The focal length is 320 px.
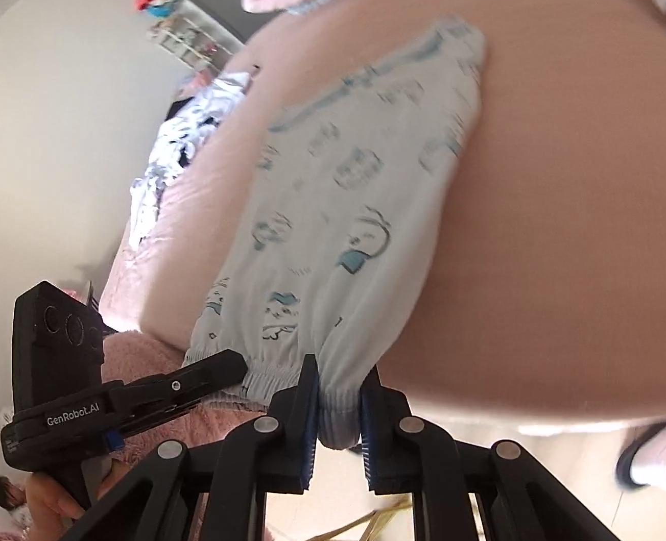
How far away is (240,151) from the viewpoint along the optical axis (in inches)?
17.34

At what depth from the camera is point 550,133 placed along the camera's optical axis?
148 mm

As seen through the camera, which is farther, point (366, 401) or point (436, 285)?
point (436, 285)

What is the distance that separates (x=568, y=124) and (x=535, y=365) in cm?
14.9

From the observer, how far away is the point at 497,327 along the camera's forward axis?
0.433 ft

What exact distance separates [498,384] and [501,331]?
2.5 cm

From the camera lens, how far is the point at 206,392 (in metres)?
0.140

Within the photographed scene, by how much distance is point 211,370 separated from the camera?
0.144m

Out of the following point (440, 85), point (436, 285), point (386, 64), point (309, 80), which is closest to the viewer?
point (436, 285)

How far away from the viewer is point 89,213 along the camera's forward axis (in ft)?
5.326

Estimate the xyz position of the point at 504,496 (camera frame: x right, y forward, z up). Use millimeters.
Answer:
(36, 47, -47)

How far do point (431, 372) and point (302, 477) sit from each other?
0.328 ft

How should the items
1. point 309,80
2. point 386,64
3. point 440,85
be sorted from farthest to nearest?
point 309,80, point 386,64, point 440,85

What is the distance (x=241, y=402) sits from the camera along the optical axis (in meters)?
0.148

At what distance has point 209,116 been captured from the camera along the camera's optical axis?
0.628m

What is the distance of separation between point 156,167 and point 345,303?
0.733 meters

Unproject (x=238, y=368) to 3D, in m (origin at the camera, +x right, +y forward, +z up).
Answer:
(-0.049, 0.151, -0.049)

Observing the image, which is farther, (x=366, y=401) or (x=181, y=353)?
(x=181, y=353)

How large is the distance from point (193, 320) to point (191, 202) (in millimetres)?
256

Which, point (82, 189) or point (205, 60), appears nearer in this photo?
point (82, 189)

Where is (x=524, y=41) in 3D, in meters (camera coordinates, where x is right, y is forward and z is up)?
(0.168, 0.187, 0.208)

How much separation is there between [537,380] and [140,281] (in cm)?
59.9

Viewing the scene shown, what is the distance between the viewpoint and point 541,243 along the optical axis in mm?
132
